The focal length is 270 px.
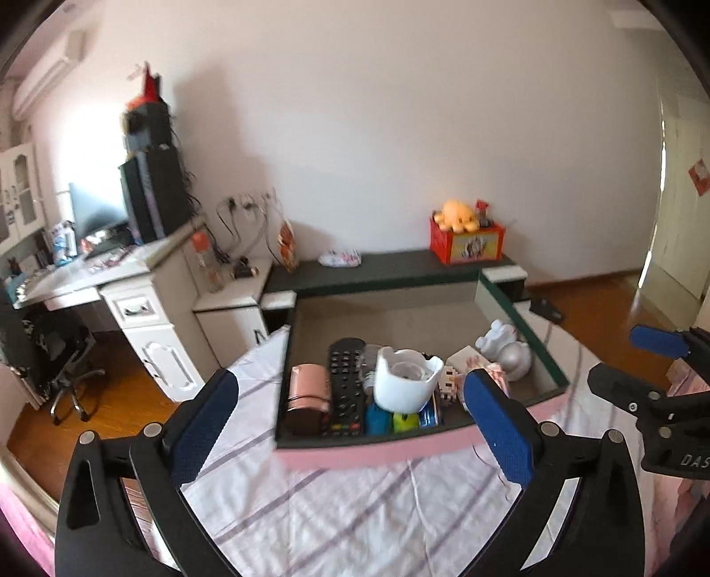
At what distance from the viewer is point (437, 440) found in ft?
0.631

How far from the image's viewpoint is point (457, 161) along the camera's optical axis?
3.741 feet

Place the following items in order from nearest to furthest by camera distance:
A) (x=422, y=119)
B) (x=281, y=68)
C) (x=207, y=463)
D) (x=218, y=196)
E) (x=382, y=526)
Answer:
(x=382, y=526)
(x=207, y=463)
(x=281, y=68)
(x=422, y=119)
(x=218, y=196)

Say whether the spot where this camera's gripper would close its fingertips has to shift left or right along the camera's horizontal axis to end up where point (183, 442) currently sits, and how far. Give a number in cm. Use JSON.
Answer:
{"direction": "left", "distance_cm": 4.9}

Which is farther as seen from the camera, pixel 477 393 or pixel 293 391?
pixel 293 391

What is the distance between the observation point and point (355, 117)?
3.330ft

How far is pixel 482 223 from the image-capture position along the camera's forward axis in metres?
1.186

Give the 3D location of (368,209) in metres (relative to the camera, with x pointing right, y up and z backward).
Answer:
(0.095, 0.385, -1.234)

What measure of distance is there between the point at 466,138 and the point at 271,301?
1.163 m

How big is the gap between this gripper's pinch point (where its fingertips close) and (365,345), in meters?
0.191

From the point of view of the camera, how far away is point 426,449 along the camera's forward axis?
20.0cm

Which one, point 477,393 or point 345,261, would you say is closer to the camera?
point 477,393

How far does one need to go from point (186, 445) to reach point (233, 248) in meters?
1.314

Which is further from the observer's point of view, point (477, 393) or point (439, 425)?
point (439, 425)

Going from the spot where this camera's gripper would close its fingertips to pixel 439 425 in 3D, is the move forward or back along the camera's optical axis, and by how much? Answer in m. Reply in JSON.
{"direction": "forward", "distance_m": 0.058}

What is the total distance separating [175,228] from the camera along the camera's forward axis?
3.117 ft

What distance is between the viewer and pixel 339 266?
1240 mm

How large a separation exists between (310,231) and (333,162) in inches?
13.59

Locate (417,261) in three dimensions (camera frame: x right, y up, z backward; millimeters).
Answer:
(317, 141, -1225)

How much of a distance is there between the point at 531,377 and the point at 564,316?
160.5 cm

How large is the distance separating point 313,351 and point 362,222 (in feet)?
3.334

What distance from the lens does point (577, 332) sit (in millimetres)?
1205

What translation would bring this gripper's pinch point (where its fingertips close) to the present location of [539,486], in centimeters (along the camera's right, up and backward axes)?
(4.7, -1.3, 8.9)

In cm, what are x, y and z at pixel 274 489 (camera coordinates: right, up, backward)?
(-6.6, -17.6, -19.1)

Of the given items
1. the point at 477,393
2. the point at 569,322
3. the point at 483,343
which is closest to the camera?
the point at 477,393

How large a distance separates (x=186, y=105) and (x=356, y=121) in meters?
0.809

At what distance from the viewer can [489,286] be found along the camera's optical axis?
355 mm
